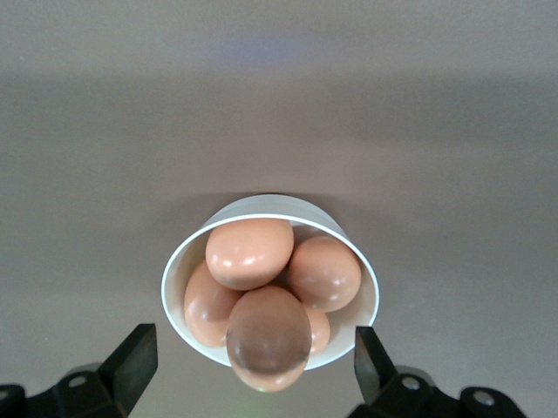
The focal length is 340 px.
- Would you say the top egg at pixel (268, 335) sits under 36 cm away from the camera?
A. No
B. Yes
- B. Yes
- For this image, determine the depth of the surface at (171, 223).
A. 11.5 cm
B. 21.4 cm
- B. 21.4 cm
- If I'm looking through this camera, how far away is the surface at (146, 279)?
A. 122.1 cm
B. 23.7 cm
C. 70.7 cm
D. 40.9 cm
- B. 23.7 cm
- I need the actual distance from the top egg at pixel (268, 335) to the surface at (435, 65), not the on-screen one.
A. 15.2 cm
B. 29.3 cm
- A. 15.2 cm
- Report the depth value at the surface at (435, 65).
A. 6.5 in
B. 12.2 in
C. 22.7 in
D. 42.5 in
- A. 6.5 in
